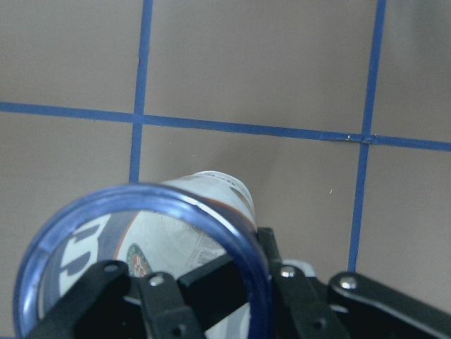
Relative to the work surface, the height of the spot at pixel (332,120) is 0.0 centimeters.
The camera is 34.7 centimeters above the work surface.
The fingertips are 19.0 centimeters off the work surface.
